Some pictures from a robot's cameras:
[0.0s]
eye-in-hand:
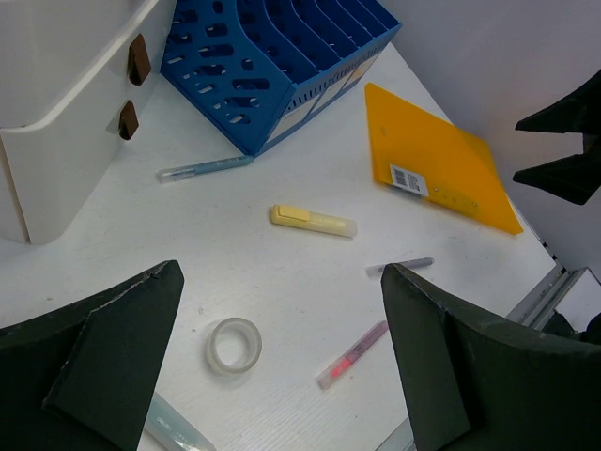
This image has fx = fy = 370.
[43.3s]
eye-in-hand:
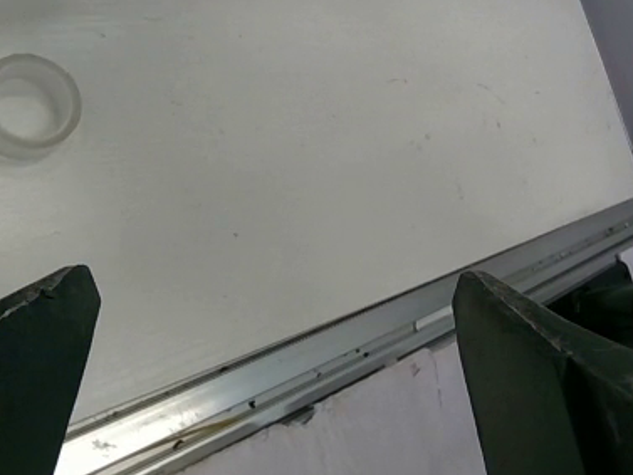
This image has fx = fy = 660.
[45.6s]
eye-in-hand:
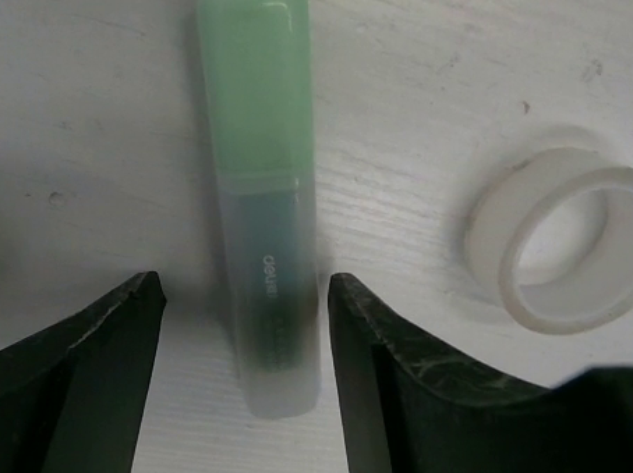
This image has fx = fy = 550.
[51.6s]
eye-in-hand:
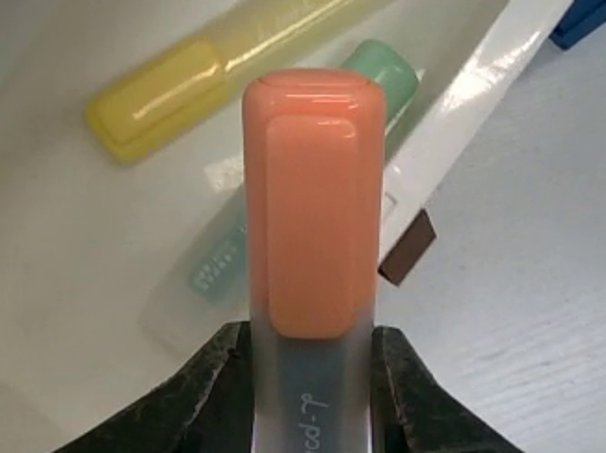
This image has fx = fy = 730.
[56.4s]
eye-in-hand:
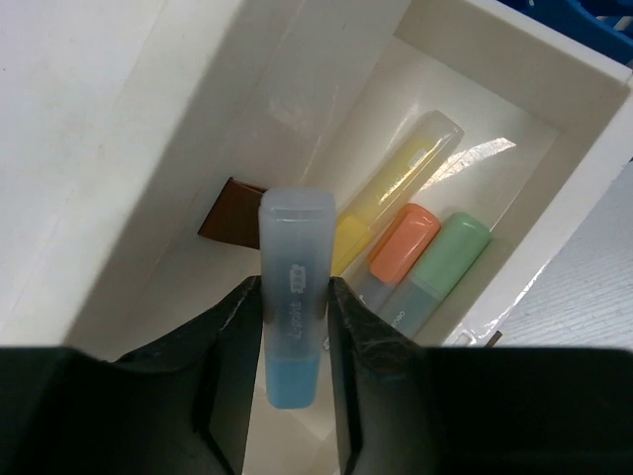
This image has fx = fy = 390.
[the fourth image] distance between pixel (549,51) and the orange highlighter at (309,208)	26.1 cm
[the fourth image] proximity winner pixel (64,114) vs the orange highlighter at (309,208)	the orange highlighter at (309,208)
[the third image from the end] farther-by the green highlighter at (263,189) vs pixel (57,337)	3.6 cm
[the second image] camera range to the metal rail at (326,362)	42.9 cm
